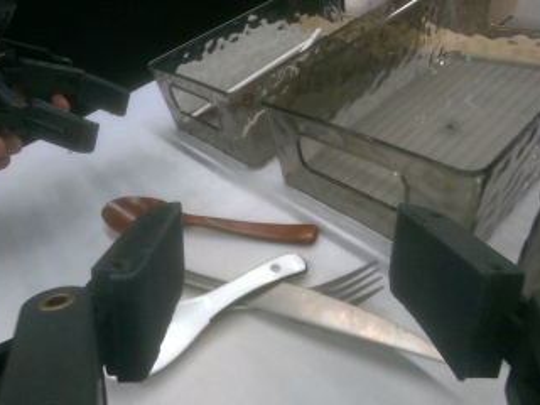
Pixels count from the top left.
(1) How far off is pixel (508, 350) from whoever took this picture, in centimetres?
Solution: 7.2 centimetres from the camera.
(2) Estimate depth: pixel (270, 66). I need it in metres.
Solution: About 0.476 metres from the camera.
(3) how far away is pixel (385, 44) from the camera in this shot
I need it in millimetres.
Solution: Roughly 334 millimetres from the viewpoint.
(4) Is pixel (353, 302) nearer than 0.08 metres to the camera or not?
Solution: no
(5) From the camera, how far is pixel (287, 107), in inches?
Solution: Looks like 11.0 inches.
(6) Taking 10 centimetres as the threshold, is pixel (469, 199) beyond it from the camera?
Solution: yes
